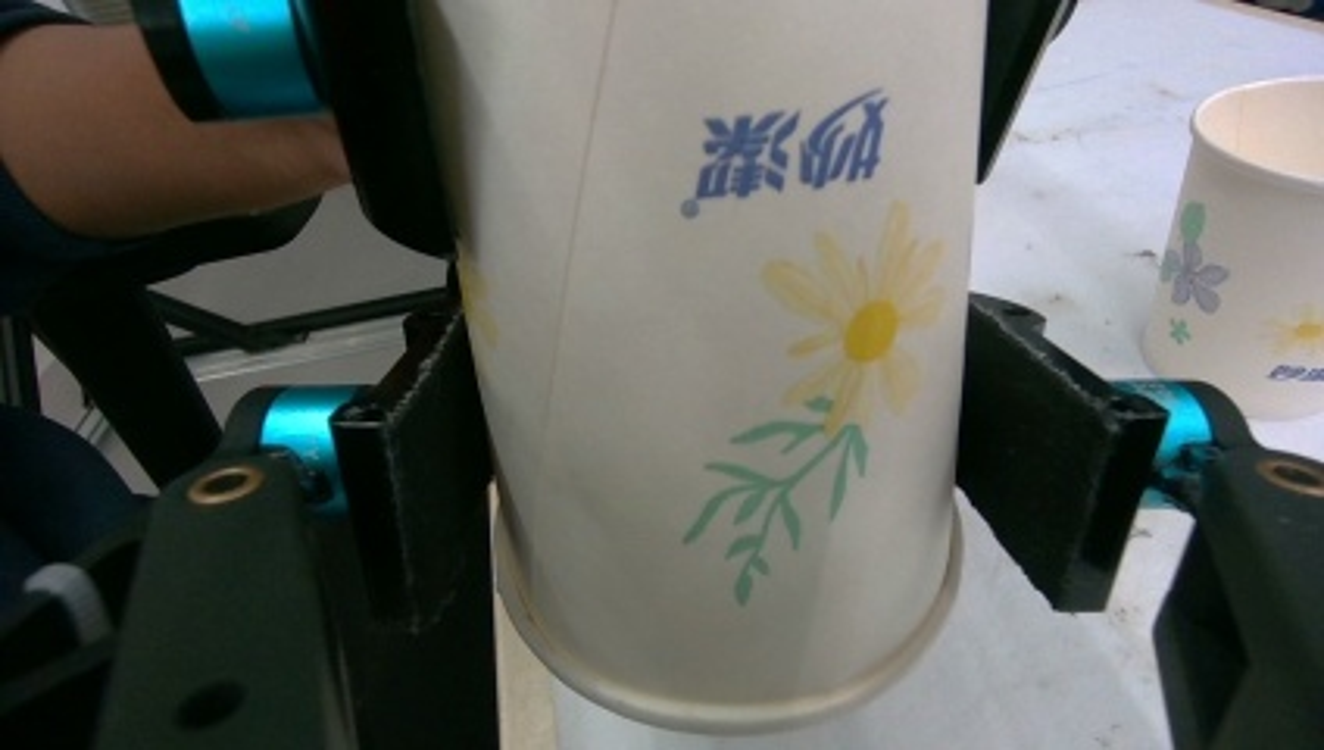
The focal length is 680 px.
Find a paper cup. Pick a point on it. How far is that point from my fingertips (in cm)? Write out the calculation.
Where the fingertips would meet: pixel (715, 413), depth ≈ 11.2 cm
Paper cup: pixel (713, 148), depth ≈ 6.0 cm
Forward = object depth − fingertip depth = 6.0 − 11.2 = -5.2 cm
Right of the fingertips ≈ -0.4 cm
Down from the fingertips ≈ -2.7 cm
Distance = √(forward² + right² + down²) = √((-5.2)² + (-0.4)² + (-2.7)²) = 5.9 cm
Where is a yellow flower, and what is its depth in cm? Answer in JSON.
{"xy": [866, 304], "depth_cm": 6.9}
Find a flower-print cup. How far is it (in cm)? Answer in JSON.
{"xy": [1235, 332], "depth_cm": 19.5}
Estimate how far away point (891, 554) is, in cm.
8.3
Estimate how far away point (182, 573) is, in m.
0.058
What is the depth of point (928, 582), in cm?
9.1
